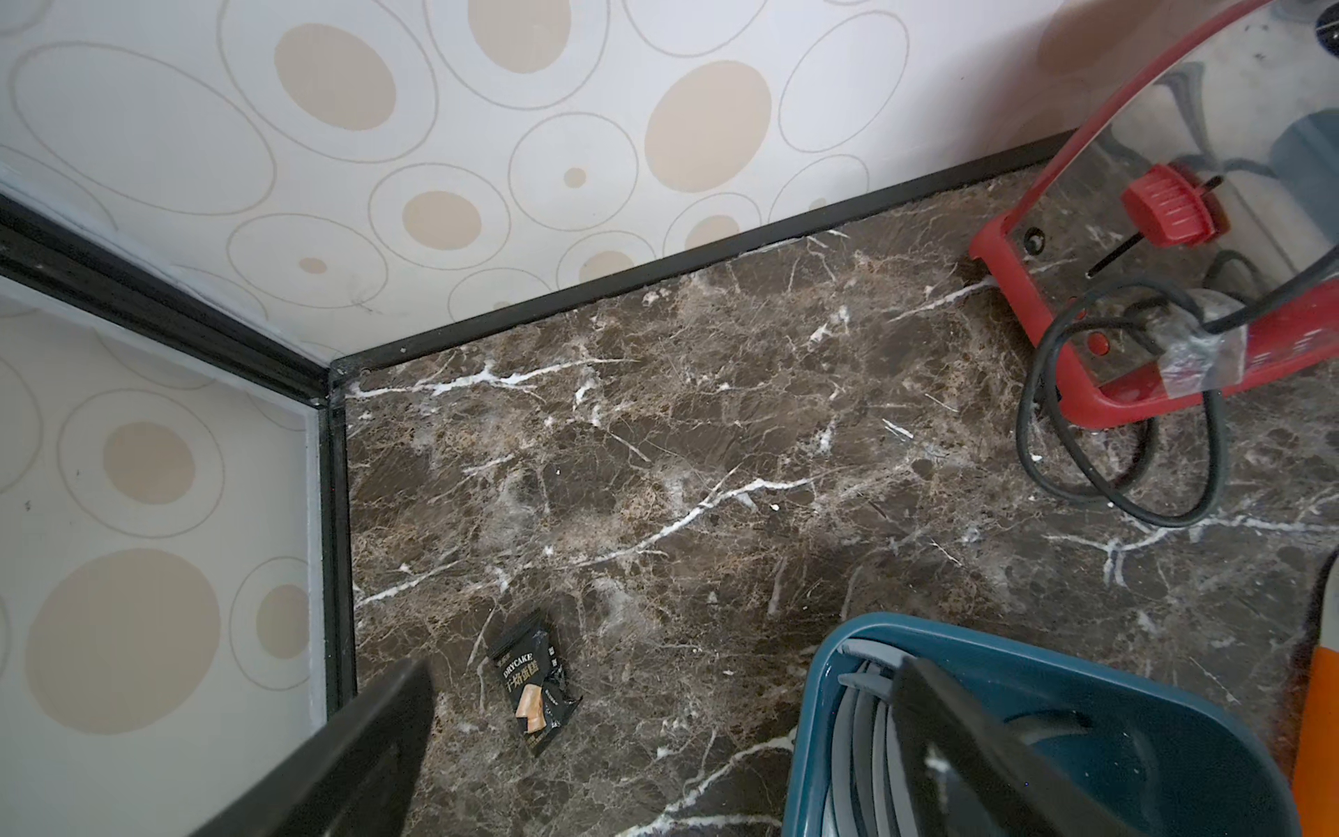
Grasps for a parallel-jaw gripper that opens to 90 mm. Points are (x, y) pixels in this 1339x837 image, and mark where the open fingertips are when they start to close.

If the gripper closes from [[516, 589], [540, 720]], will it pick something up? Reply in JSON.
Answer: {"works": false, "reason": "finger_hits_object"}

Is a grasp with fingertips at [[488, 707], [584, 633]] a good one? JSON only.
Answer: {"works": true}

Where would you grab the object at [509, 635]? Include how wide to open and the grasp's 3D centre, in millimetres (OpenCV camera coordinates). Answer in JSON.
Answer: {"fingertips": [[503, 704], [576, 652]], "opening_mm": 64, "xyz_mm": [-93, 184, 353]}

